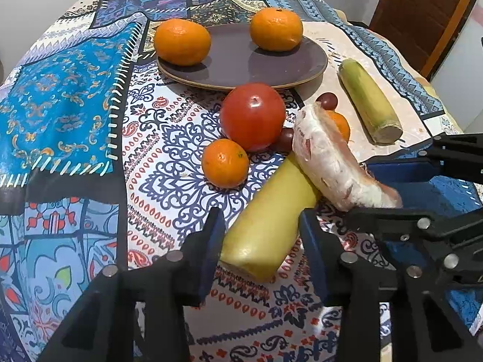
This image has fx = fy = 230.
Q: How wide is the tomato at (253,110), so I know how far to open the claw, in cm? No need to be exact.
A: About 4 cm
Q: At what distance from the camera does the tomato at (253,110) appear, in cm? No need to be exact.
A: About 14 cm
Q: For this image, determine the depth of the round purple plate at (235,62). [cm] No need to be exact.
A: About 24 cm
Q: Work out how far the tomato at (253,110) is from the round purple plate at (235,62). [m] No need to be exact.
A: About 0.12 m
